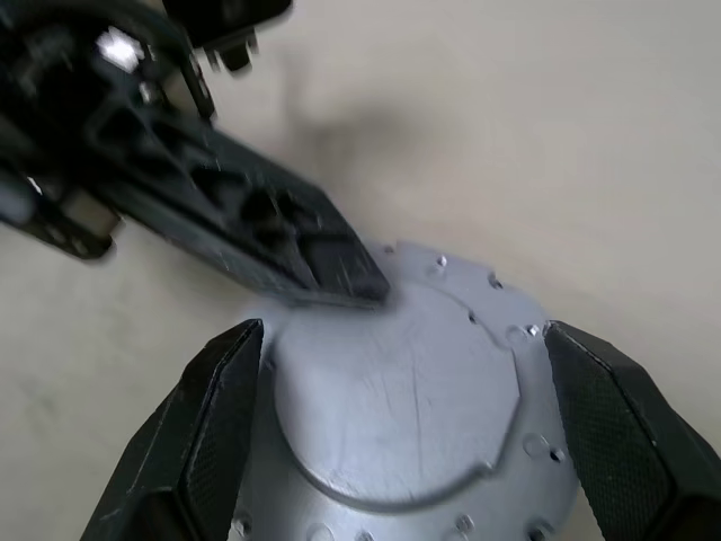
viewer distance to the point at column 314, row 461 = 8.6 cm
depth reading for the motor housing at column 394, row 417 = 8.9 cm
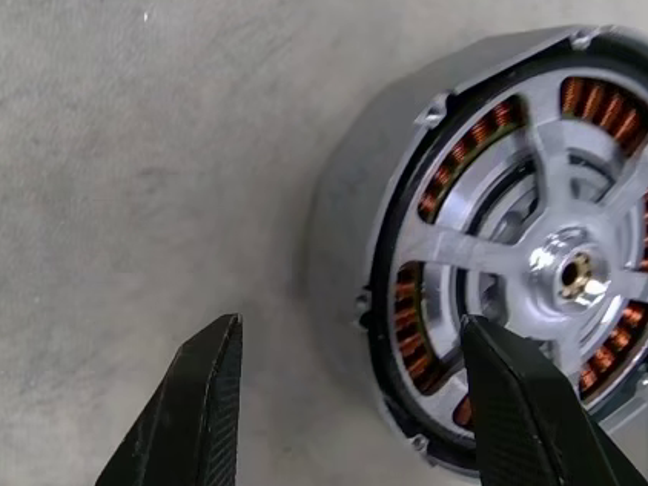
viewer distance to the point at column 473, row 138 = 11.1 cm
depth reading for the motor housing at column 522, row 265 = 11.8 cm
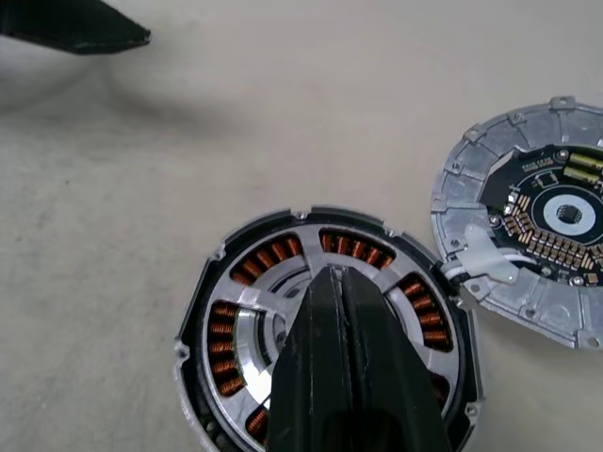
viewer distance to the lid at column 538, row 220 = 11.4 cm
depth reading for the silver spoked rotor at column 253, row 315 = 10.3 cm
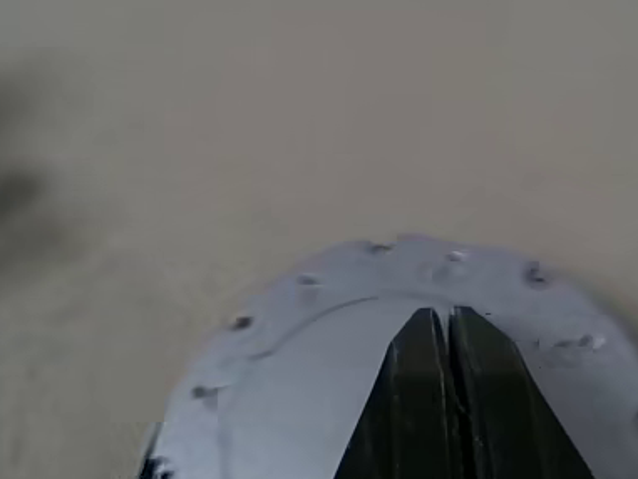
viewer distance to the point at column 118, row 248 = 19.0 cm
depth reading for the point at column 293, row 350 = 11.1 cm
